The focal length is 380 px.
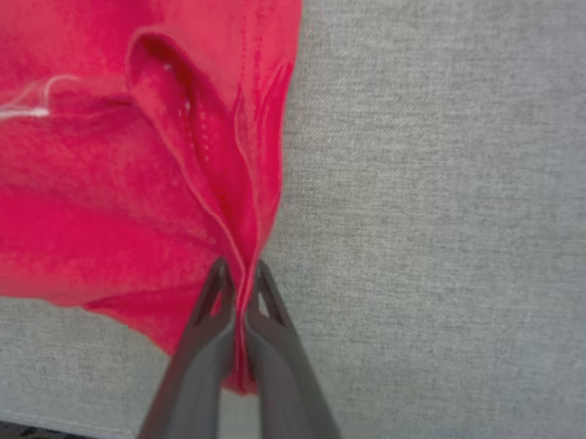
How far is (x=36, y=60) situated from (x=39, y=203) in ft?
0.159

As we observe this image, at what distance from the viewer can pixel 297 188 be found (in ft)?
0.421

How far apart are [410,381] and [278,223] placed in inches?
2.81

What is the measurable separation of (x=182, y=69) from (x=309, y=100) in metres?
0.042

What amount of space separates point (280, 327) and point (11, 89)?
12.0 centimetres

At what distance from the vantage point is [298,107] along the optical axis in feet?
0.417

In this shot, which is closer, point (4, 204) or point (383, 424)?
point (4, 204)

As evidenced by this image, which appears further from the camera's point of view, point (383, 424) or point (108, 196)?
point (383, 424)

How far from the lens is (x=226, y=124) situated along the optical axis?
0.368ft

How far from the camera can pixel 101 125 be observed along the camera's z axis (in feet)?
0.378

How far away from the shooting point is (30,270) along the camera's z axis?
0.116 metres

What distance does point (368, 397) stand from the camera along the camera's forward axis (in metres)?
0.137

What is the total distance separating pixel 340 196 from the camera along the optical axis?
129 mm

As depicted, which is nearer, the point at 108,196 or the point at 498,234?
the point at 108,196

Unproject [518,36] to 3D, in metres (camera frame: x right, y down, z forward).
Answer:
(0.070, -0.058, 0.131)

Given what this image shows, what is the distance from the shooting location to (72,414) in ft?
0.442

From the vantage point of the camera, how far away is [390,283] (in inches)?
5.22

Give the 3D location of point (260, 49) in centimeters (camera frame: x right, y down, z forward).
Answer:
(-1.0, -5.2, 11.5)

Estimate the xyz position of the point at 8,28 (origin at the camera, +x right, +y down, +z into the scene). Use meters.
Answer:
(-0.096, -0.066, 0.113)

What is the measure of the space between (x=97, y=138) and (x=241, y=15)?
0.060m

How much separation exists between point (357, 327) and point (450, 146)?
2.62 inches
